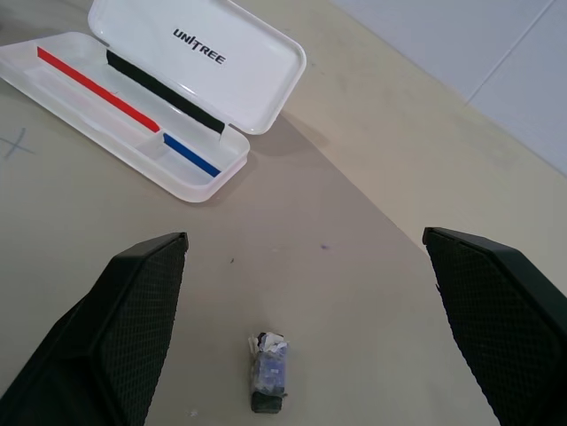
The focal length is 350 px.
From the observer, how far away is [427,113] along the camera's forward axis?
1.689 ft

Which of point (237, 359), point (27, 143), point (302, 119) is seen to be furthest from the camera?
point (302, 119)

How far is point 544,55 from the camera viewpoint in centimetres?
51.2

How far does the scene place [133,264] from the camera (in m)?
0.07

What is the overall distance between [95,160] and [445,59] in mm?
603

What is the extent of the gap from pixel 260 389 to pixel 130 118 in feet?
0.74

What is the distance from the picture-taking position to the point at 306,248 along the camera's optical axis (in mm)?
265

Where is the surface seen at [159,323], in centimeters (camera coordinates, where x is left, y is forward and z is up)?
(2.7, 7.9, -2.5)

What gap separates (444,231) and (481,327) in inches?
1.14

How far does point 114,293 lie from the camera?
0.213 feet

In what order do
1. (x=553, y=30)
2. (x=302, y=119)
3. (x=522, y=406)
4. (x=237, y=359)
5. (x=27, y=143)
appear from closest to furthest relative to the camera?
(x=522, y=406)
(x=237, y=359)
(x=27, y=143)
(x=302, y=119)
(x=553, y=30)

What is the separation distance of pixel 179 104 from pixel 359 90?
281 mm

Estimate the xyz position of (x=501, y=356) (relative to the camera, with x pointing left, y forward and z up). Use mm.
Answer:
(-44, 68, -28)

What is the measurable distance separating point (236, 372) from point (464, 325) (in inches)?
5.60

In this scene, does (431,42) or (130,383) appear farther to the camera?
(431,42)

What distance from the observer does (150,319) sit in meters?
0.07

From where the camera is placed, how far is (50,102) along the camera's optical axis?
26.8 cm

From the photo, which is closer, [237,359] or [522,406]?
[522,406]

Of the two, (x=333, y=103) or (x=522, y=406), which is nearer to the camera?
(x=522, y=406)

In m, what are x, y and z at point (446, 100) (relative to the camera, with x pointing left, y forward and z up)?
(-0.278, 0.573, 0.186)

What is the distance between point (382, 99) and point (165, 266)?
478 mm

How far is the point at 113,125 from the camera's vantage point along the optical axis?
276 millimetres

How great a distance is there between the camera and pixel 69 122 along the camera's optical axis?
0.27 metres
